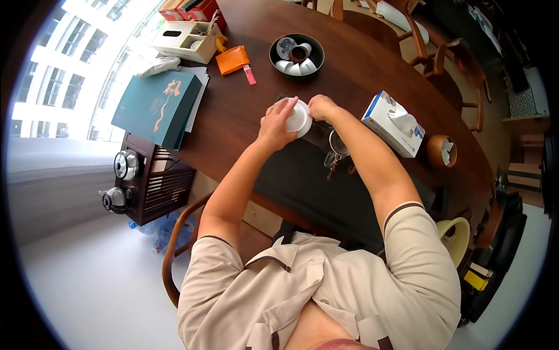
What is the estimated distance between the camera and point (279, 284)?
216mm

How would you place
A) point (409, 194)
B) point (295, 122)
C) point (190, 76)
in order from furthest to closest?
point (190, 76), point (295, 122), point (409, 194)

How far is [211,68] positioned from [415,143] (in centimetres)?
79.1

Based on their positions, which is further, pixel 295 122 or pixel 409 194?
pixel 295 122

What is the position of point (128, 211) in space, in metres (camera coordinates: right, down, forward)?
(-0.967, 0.243, 0.794)

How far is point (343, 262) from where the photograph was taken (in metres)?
0.247

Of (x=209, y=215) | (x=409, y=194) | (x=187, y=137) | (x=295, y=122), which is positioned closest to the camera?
(x=409, y=194)

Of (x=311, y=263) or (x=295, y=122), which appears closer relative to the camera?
(x=311, y=263)

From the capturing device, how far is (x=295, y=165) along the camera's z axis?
534 millimetres

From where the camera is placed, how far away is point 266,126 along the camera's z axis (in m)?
0.430

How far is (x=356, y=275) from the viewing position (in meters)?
0.208

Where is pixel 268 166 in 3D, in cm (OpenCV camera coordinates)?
(-4.4, -2.0, 55.2)

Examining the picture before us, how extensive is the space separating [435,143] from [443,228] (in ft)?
1.142

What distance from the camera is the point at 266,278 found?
224 millimetres

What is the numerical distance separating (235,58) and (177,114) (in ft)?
0.944

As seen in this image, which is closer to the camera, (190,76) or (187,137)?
(190,76)

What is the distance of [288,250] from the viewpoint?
0.289 metres

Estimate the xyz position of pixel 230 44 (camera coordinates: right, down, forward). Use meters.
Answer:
(-0.207, -0.507, 0.552)

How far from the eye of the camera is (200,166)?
60.7 cm

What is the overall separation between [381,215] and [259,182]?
38.8cm

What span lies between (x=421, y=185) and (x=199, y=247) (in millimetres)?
746

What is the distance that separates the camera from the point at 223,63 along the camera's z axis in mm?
549

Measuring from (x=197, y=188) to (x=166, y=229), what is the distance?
0.449m
